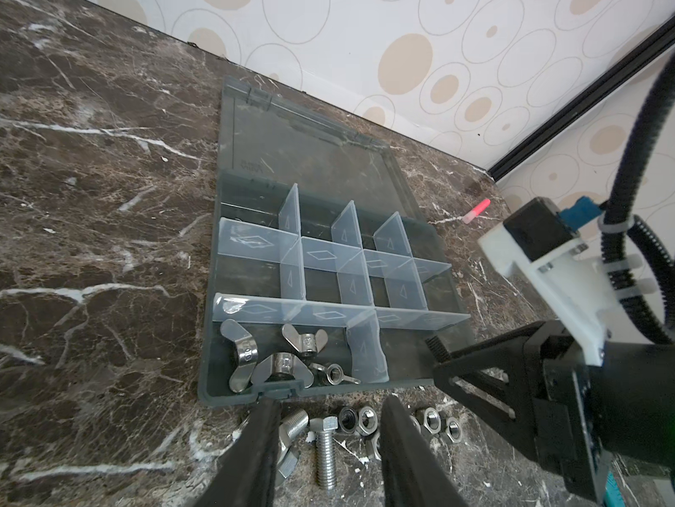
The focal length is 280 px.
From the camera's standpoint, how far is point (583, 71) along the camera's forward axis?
0.623 metres

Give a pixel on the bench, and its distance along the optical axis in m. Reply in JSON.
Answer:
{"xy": [58, 263], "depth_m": 0.214}

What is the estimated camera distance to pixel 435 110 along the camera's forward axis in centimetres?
64.1

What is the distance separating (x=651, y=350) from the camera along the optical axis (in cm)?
15.5

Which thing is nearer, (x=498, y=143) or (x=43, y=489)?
(x=43, y=489)

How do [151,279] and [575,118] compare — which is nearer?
[151,279]

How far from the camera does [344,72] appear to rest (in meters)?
0.536

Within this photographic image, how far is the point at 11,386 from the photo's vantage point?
0.569 ft

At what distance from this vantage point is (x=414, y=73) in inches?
22.17

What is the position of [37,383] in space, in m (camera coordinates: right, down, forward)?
(-0.197, 0.080, 0.180)

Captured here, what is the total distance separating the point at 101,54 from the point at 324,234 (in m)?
0.329

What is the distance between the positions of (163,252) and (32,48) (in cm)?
25.5

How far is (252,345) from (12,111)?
0.964 ft

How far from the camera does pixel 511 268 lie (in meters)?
0.199

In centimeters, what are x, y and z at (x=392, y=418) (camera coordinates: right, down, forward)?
(1.6, 4.5, 8.4)

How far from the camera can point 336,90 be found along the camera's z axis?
0.555 metres

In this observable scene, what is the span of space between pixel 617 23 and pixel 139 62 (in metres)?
0.824

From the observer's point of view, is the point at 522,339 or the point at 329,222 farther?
the point at 329,222
